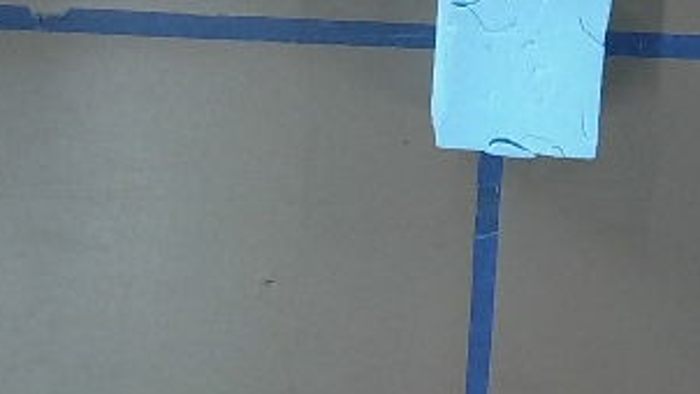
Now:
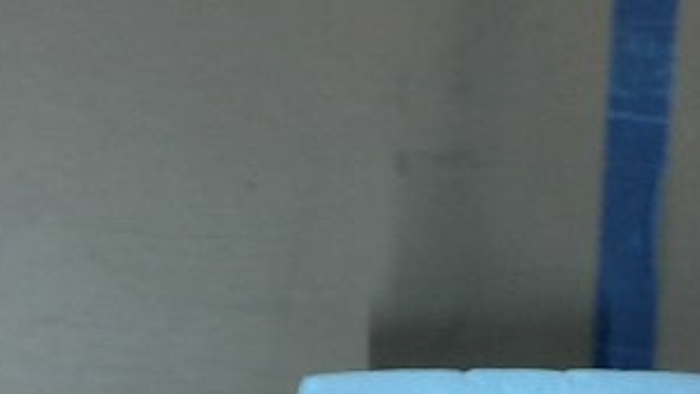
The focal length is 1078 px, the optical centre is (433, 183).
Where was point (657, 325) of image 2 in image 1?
out of view
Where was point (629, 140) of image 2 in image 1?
out of view
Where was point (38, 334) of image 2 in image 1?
out of view
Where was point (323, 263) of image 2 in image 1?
out of view
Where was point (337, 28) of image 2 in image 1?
out of view
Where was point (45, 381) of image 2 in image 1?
out of view
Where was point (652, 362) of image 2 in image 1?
out of view
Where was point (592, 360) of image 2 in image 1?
out of view
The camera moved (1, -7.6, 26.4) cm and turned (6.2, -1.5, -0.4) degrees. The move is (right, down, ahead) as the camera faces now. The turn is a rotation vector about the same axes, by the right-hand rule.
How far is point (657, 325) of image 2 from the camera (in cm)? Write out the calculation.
In image 1: out of view, so can't triangulate
Depth ≈ 17.2 cm
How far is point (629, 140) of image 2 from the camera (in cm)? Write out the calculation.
In image 1: out of view, so can't triangulate
Depth ≈ 16.7 cm
